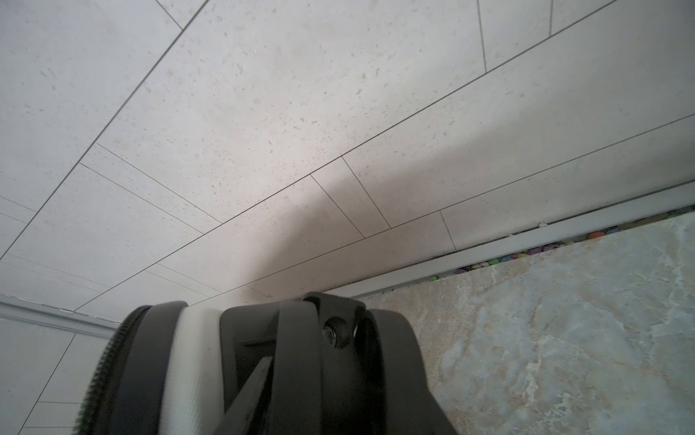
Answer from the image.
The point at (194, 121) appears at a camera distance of 8in.
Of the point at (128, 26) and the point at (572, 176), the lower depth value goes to the point at (128, 26).
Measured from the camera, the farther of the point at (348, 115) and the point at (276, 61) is the point at (348, 115).
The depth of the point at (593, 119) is 8in.
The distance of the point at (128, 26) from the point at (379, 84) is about 7in.
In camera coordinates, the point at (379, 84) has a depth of 7in.
